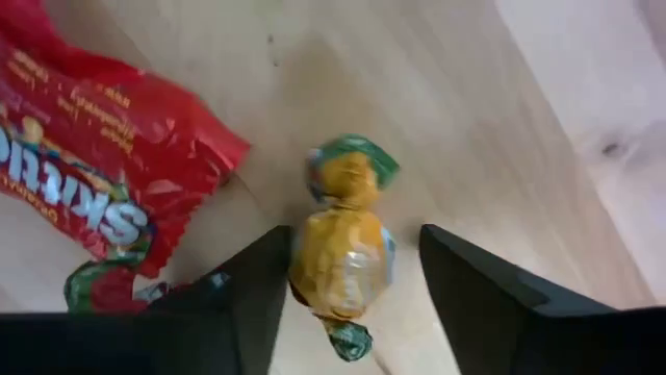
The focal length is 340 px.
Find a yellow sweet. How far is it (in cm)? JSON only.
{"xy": [343, 242], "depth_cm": 8.3}
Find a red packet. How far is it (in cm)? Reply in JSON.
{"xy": [95, 177], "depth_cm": 8.9}
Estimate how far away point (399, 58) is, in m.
0.10
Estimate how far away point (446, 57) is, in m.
0.10
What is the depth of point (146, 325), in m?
0.04
